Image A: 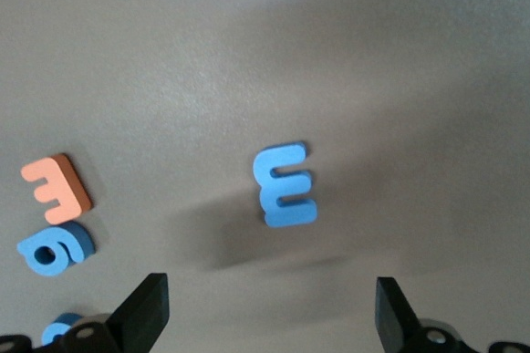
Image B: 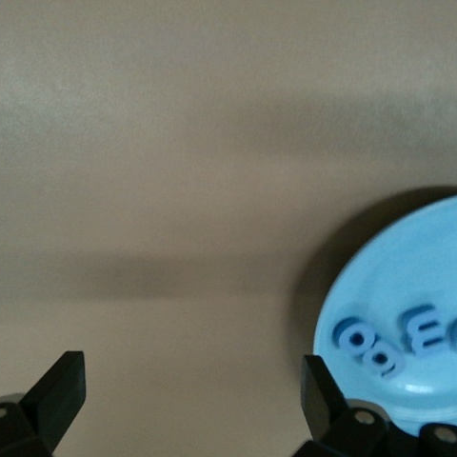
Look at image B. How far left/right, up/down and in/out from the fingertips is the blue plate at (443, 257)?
Right: 16.3 cm / up: 3.8 cm / forward: 8.8 cm

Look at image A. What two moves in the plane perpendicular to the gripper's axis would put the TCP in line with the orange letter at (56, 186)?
Left: 10.3 cm / up: 4.9 cm

